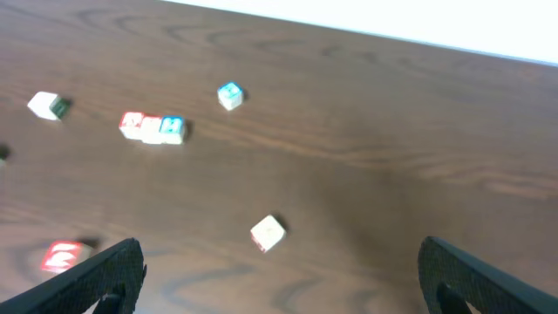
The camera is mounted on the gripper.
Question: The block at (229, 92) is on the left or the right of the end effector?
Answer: Easy: left.

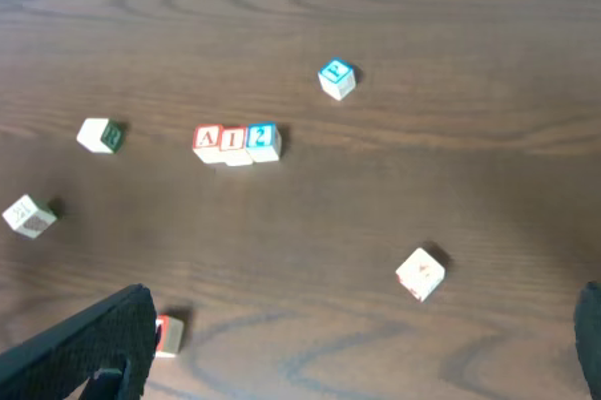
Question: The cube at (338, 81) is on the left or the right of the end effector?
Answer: Easy: left.

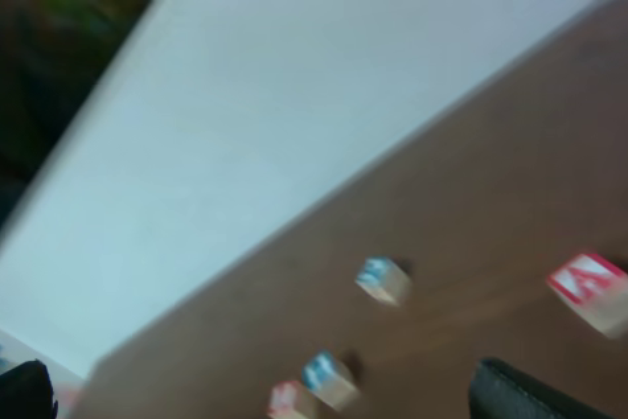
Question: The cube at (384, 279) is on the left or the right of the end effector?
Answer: Easy: right.

